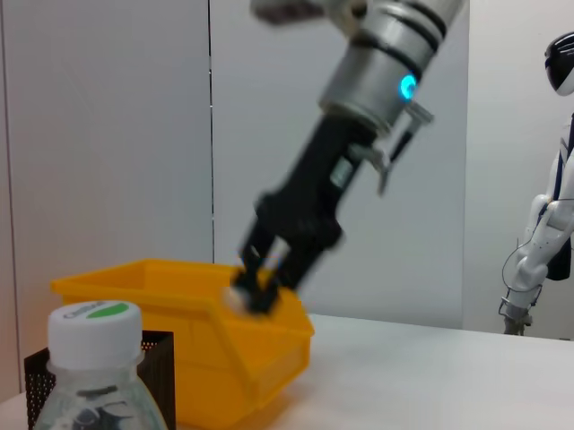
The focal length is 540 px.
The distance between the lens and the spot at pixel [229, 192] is 916 millimetres.
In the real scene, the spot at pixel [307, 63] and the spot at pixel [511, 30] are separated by 1827 millimetres, point to point.
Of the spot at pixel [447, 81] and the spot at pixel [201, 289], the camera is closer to the spot at pixel [201, 289].
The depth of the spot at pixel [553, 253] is 1801 millimetres.
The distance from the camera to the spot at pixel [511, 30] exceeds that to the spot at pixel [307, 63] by 1472 millimetres.
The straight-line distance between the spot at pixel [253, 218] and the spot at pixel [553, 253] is 1300 millimetres.
